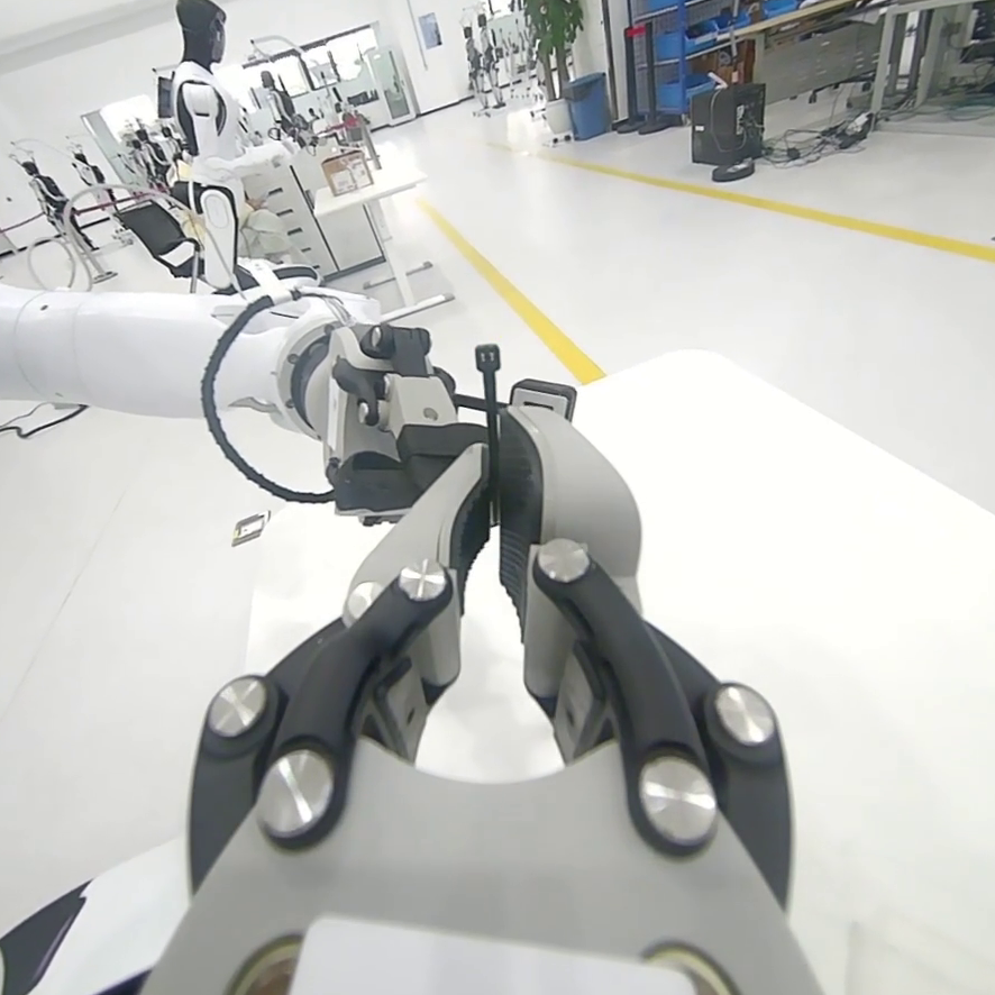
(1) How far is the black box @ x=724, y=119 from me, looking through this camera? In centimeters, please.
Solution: Roughly 312.1 cm from the viewpoint.
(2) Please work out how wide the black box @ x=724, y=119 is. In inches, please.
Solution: Roughly 17.2 in.
